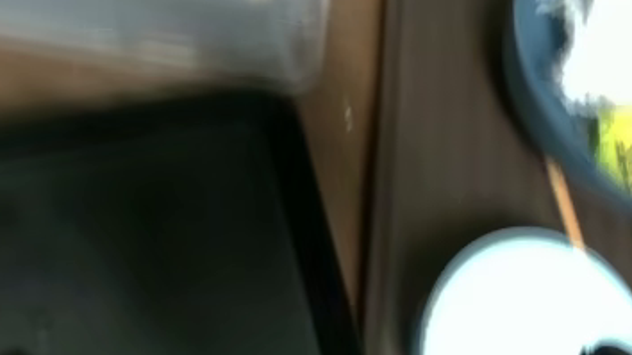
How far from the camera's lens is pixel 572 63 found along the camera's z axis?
0.339m

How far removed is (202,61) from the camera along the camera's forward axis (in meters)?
0.321

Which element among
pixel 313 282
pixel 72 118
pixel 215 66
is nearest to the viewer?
pixel 72 118

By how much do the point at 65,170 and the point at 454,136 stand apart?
214mm

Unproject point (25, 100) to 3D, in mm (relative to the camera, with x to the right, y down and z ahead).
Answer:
(-149, -40, 294)

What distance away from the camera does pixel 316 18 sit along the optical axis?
0.341m

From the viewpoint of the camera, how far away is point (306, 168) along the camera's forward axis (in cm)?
27.7

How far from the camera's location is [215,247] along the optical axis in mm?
292

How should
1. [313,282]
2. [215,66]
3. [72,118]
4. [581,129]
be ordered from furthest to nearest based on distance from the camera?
[581,129], [215,66], [313,282], [72,118]

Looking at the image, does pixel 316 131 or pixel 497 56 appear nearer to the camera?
pixel 316 131

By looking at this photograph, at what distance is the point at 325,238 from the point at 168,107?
3.96 inches

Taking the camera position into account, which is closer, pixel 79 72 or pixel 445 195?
pixel 79 72

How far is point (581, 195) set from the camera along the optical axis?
34.8 cm

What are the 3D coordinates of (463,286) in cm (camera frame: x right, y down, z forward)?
(6.9, 5.1, 27.6)

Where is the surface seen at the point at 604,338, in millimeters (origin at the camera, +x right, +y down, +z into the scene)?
(140, 78, 284)

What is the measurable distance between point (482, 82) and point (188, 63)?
0.177 m

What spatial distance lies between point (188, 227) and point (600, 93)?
249 mm

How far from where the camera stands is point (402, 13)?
1.179ft

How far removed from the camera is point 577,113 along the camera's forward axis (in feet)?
1.142

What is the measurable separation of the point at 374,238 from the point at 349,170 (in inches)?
1.59

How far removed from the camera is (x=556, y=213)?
0.340 m

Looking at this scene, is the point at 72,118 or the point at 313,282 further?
the point at 313,282

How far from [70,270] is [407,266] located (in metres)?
0.169
